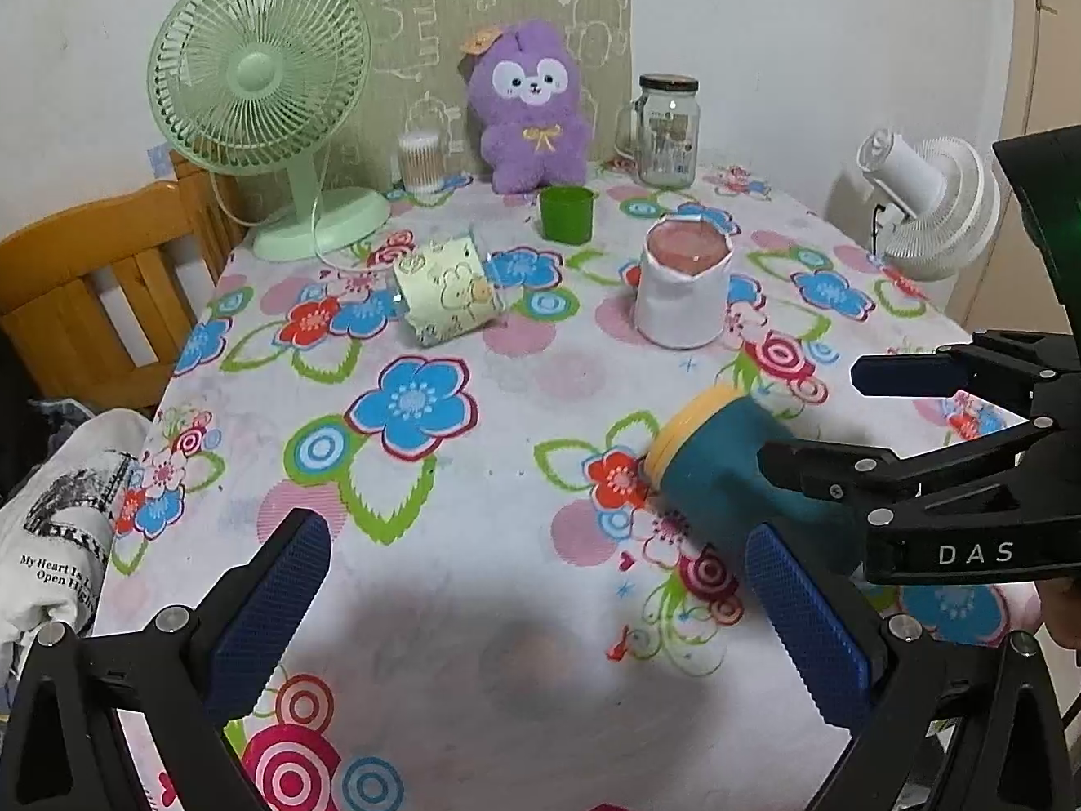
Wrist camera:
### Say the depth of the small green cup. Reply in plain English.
445 mm or so.

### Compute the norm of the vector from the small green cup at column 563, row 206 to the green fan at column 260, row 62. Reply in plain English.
Around 310 mm.

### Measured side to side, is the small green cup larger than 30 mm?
yes

